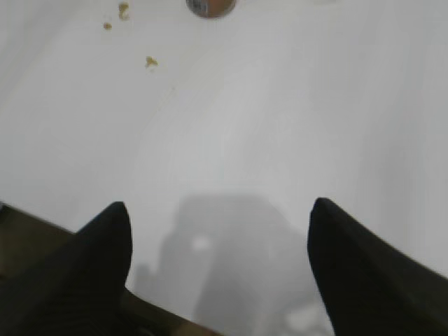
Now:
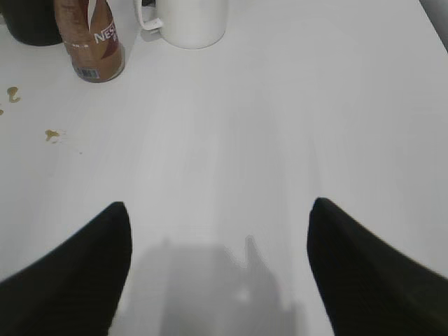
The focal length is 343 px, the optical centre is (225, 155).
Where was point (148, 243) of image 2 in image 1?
[215, 195]
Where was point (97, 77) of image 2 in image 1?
[206, 11]
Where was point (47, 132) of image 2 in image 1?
[147, 59]
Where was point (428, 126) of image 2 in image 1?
out of view
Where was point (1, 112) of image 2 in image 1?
[110, 27]
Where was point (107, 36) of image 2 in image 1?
out of view
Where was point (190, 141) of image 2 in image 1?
[282, 104]
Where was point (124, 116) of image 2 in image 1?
[223, 60]
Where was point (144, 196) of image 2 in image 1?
[223, 148]
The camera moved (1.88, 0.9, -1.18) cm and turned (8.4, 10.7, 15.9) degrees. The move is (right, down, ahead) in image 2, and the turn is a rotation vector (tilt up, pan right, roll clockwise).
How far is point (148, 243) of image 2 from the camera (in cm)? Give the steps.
In image 1: (215, 195)
Lens distortion: small
Without the rotation = (215, 195) rotated by (-8.4, -10.7, -15.9) degrees = (169, 259)
Shift in x = 169 - 148 = 21 px
Pixels from centre = 169 - 225 = -56 px
Depth = (focal length * move right - pixels from centre * move ahead) / shift = (343 * 1.88 - (-56) * (-1.18)) / 21 = (644.84 - 66.08) / 21 = 578.76 / 21 = 27.6 cm
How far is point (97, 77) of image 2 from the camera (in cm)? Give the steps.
In image 1: (206, 11)
Lens distortion: small
Without the rotation = (206, 11) rotated by (-8.4, -10.7, -15.9) degrees = (111, 82)
Shift in x = 111 - 97 = 14 px
Pixels from centre = 111 - 225 = -114 px
Depth = (focal length * move right - pixels from centre * move ahead) / shift = (343 * 1.88 - (-114) * (-1.18)) / 14 = (644.84 - 134.52) / 14 = 510.32 / 14 = 36.5 cm
